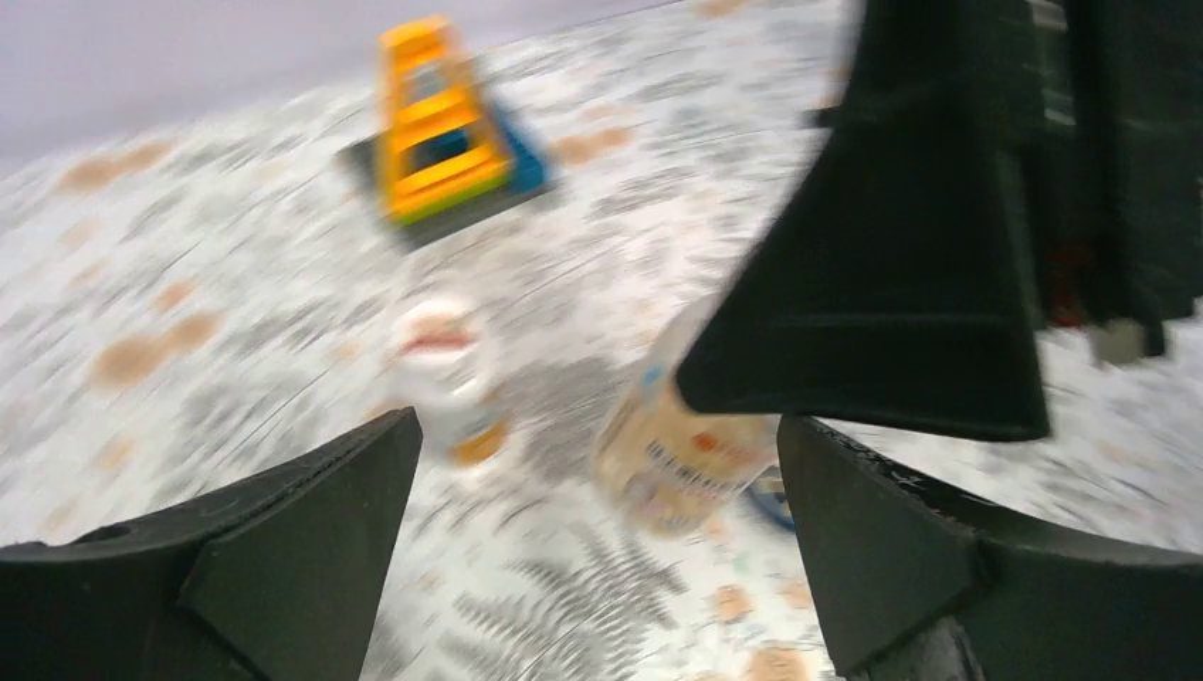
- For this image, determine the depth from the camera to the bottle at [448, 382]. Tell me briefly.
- The depth is 0.284 metres.
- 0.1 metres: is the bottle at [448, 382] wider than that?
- Nope
